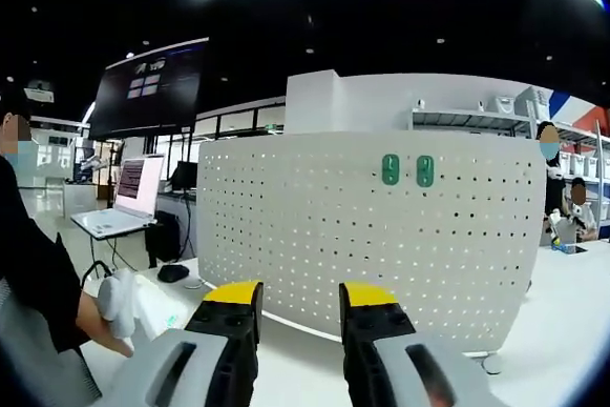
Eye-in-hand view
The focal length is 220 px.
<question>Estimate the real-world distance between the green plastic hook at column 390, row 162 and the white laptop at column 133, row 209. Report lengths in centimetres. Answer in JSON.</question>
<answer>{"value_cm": 86.5}</answer>
